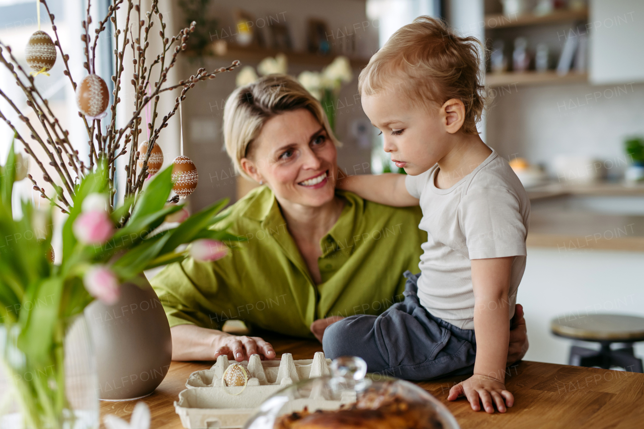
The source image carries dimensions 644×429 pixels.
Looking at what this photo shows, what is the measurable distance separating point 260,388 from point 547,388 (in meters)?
0.50

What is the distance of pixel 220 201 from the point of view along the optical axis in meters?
0.70

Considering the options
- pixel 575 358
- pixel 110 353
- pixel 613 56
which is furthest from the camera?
pixel 613 56

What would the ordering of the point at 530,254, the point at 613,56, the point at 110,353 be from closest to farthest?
the point at 110,353 < the point at 530,254 < the point at 613,56

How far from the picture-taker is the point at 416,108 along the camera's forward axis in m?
1.10

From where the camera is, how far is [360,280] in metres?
1.46

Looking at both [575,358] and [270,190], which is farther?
[575,358]

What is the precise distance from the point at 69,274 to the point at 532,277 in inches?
98.0

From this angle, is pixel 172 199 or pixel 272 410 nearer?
pixel 272 410

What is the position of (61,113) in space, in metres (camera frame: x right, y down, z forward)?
(-1.12, -0.43, 2.52)

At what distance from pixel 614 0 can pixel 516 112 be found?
4.17ft

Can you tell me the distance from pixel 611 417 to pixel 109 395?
0.80 m

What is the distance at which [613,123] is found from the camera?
4.51 meters

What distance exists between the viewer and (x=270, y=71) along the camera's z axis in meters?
3.19

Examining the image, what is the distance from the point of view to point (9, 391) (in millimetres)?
674

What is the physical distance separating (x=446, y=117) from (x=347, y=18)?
353 cm

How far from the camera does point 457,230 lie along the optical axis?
1079 millimetres

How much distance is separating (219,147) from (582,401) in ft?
8.96

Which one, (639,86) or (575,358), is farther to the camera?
(639,86)

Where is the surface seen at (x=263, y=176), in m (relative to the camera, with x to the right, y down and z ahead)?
(-0.16, -0.10, 1.56)

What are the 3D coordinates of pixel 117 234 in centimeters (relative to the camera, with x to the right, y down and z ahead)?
(-24, 2, 70)

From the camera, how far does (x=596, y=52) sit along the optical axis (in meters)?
3.94

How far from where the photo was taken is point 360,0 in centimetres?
456
